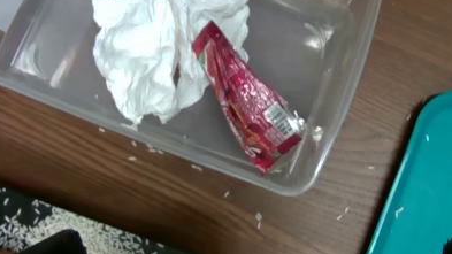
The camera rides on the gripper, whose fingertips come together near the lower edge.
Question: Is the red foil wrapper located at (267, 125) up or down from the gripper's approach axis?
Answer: down

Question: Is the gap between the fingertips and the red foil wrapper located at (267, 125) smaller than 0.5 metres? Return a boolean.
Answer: true

